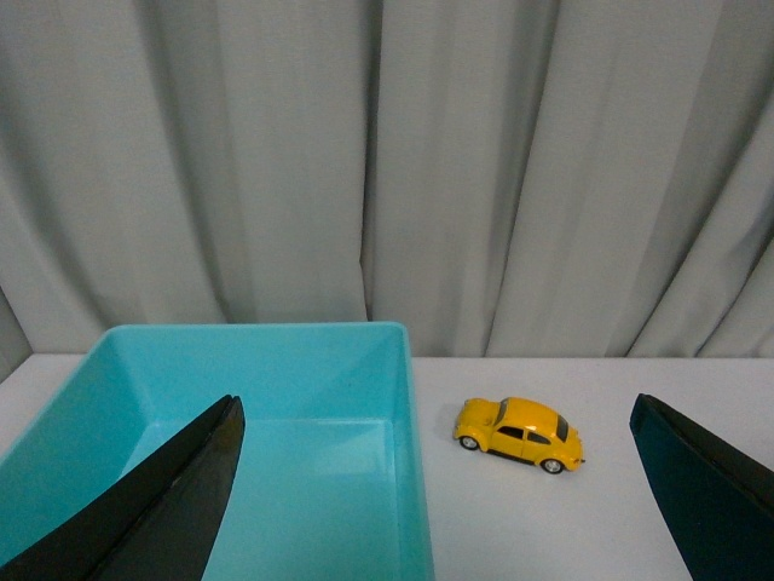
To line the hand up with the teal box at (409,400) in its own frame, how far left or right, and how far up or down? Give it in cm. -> 0.6 cm to the right and 15.0 cm down
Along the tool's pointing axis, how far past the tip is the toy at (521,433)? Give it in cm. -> about 20.6 cm
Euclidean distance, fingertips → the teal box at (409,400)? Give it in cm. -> about 22.4 cm
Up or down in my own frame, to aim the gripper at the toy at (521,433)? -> down
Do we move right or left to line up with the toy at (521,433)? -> right
